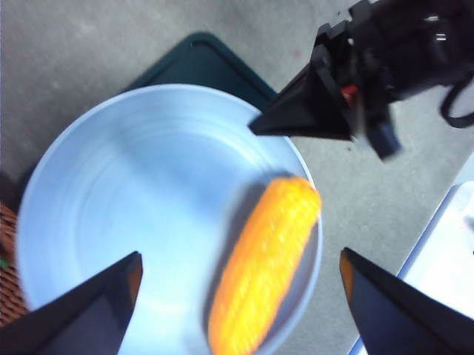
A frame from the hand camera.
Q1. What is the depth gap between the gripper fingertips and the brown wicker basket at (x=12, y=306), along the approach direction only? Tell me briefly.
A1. About 12.4 centimetres along the axis.

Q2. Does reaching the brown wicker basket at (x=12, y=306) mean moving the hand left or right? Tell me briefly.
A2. The brown wicker basket at (x=12, y=306)? left.

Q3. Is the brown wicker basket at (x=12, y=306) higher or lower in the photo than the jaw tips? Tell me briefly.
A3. The brown wicker basket at (x=12, y=306) is lower in the photo.

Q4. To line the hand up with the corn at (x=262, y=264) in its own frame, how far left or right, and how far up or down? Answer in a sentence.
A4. It's 1.3 centimetres to the right and 6.9 centimetres down.

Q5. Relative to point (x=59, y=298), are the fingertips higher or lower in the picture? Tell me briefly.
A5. In the picture, the fingertips appear higher than point (x=59, y=298).

